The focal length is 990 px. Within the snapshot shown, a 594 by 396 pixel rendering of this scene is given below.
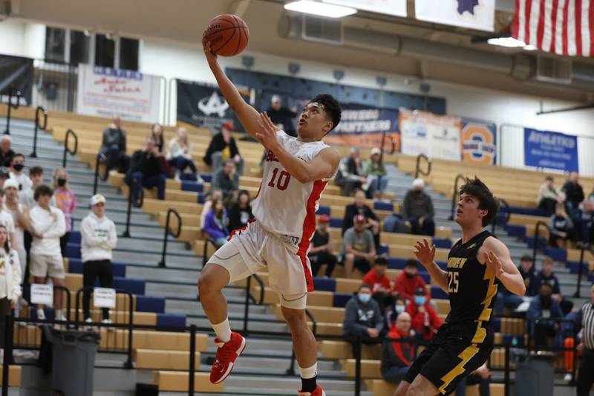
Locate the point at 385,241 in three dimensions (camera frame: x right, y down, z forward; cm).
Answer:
(156, 76, 1748)

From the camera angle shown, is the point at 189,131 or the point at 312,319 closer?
the point at 312,319

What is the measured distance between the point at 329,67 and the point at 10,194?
14.3 m

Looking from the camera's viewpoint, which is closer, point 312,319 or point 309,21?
point 312,319

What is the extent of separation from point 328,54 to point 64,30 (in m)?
6.74

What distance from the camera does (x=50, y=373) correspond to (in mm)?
10953

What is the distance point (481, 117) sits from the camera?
96.9 ft

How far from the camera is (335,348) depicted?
13.9 m

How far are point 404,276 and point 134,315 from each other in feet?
13.0

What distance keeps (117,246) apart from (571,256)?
9.51 metres

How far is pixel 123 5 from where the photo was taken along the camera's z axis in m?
21.2

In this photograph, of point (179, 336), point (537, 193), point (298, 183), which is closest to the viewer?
point (298, 183)

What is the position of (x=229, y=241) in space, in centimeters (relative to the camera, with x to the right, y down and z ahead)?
(-47, 30, 688)

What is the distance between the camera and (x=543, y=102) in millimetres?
30047

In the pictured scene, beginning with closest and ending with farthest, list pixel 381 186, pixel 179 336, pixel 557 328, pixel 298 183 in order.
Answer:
pixel 298 183 → pixel 179 336 → pixel 557 328 → pixel 381 186

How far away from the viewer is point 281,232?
22.1 feet

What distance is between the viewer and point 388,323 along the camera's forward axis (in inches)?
539

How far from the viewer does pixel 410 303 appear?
13.9 metres

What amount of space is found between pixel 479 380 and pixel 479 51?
13.4 m

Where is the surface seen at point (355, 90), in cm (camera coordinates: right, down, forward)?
(160, -296, 2727)

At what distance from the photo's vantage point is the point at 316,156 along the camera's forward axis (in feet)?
22.0

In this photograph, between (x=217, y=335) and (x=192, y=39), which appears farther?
(x=192, y=39)

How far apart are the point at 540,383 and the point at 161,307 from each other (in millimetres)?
5102
